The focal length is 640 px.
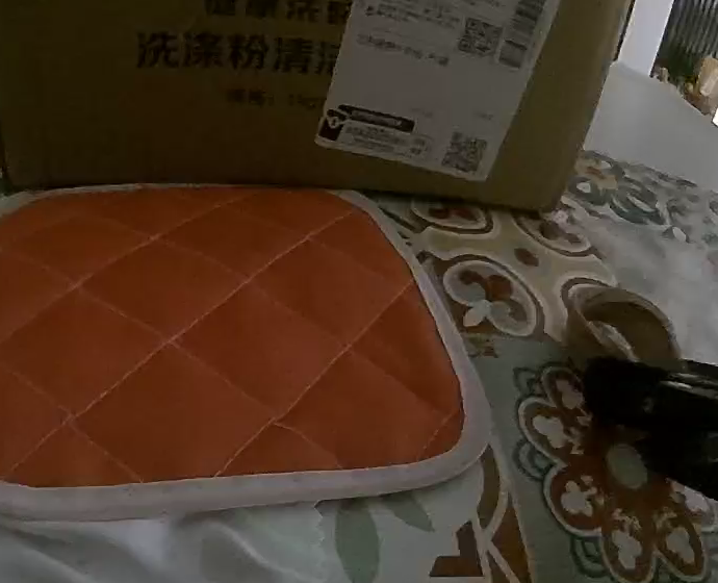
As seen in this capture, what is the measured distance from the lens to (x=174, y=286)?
18.1cm

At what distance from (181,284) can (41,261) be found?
45mm

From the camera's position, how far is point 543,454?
0.177 m

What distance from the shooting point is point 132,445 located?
13.7cm

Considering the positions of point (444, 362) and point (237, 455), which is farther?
point (444, 362)

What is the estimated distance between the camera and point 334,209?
9.33 inches

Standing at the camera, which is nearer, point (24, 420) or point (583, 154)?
point (24, 420)

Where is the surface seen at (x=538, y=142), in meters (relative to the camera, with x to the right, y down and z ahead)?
(0.077, -0.065, 0.259)

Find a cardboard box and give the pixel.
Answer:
(290, 24)

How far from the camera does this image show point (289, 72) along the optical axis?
21.8 centimetres

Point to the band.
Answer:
[623,326]

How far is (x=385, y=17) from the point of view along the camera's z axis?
0.696 feet

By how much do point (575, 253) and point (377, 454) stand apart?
0.163 metres

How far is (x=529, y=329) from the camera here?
22.2cm

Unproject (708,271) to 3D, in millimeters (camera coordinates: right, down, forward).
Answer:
(191, -23, 313)

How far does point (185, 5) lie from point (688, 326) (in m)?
0.233

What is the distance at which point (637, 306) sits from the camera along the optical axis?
0.214 m

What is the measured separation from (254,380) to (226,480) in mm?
31

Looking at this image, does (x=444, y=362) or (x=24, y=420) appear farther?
(x=444, y=362)
